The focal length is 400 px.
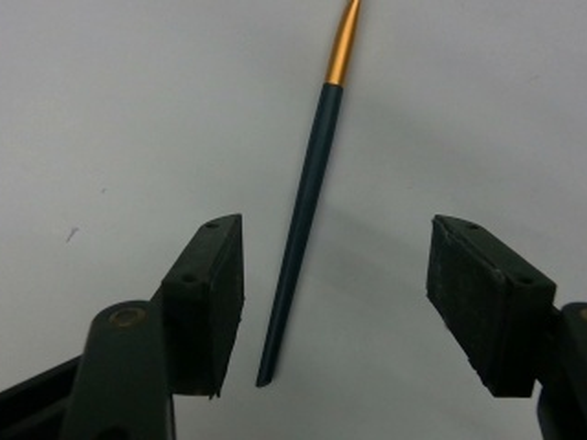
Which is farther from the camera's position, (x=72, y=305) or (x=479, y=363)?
(x=72, y=305)

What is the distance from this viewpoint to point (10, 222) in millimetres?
141

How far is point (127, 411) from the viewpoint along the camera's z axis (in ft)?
0.15

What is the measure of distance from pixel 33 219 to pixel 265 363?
9.6 cm

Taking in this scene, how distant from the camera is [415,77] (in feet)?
0.46

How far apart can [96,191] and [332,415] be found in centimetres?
11.4

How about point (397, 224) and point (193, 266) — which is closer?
point (193, 266)

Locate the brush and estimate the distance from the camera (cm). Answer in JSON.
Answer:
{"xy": [309, 200], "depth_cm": 13.7}

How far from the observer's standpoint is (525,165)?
0.454 feet

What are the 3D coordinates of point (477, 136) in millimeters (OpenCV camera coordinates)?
(65, -29, 139)

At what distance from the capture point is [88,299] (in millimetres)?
141

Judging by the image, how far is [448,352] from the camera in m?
0.14

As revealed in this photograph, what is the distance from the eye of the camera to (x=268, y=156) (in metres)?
0.14

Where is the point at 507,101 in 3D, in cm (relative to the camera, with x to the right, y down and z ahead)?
(7.6, -4.2, 13.9)

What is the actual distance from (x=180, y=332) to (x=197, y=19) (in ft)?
0.38

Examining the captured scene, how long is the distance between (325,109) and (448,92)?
4.4cm

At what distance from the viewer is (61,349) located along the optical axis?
5.54 inches
